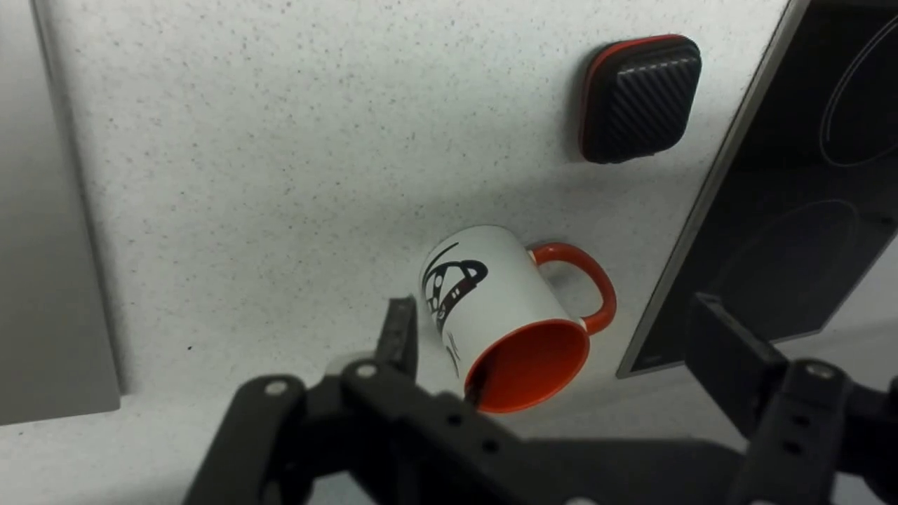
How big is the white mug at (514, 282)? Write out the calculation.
Physical size: about 11.9 cm
Edges: (490, 225), (559, 390)
Size in the image = sqrt((559 - 490)^2 + (390 - 225)^2) = 179 px
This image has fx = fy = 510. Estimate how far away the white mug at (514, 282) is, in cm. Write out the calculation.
Depth = focal length * physical size / size in the image = 510 * 11.9 / 179 = 33.9 cm
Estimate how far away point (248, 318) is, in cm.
34.0
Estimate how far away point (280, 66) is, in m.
0.252
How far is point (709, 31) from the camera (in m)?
0.321
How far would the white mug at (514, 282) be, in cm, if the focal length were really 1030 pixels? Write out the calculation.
Depth = focal length * physical size / size in the image = 1030 * 11.9 / 179 = 68.5 cm
